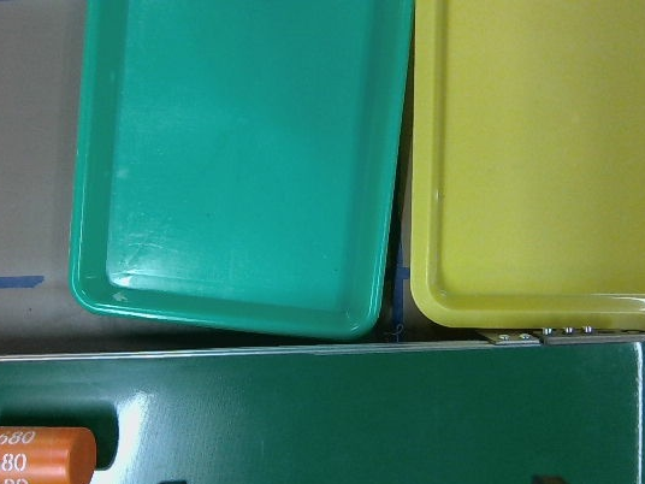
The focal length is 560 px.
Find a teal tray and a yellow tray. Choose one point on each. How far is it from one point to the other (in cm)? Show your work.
Teal tray: at (241, 121), depth ≈ 45.8 cm
Yellow tray: at (554, 207), depth ≈ 45.3 cm
Difference in the image plane ≈ 26.4 cm
Depth difference = 45.8 − 45.3 = 0.5 cm
Straight-line distance = √(difference in the image plane² + depth difference²) = √(26.4² + 0.5²) = 26.4 cm
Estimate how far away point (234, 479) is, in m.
0.41
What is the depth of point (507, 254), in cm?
45.8
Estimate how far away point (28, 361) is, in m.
0.41
